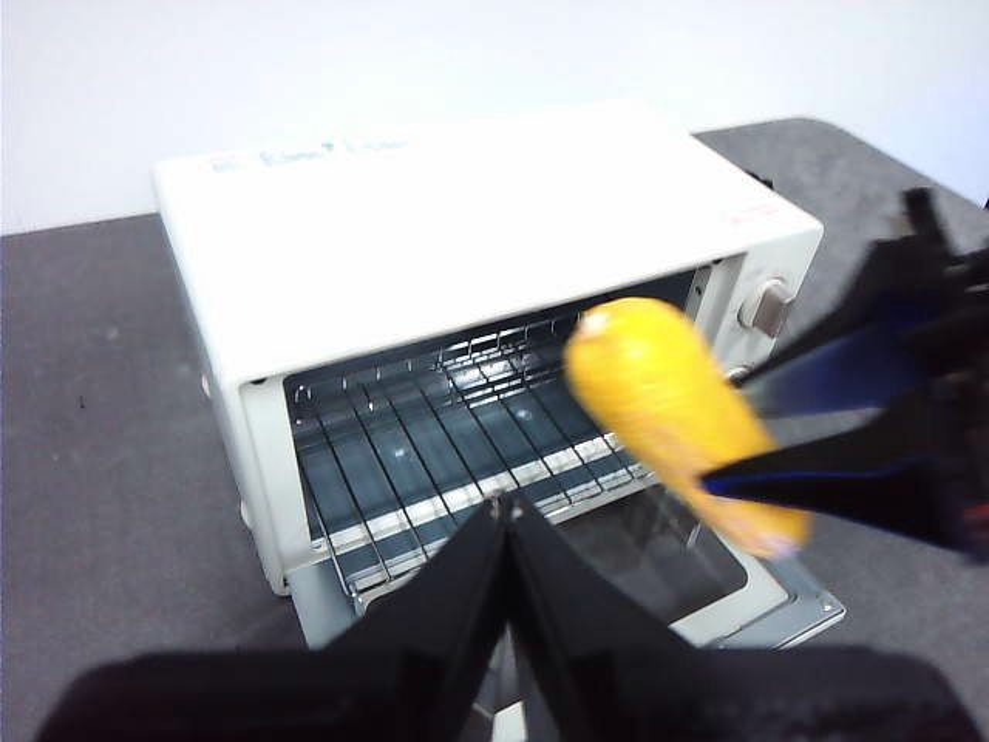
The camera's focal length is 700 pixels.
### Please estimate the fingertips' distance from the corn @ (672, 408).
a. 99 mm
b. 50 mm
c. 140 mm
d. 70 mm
c. 140 mm

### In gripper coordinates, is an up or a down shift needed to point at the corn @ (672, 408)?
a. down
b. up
a. down

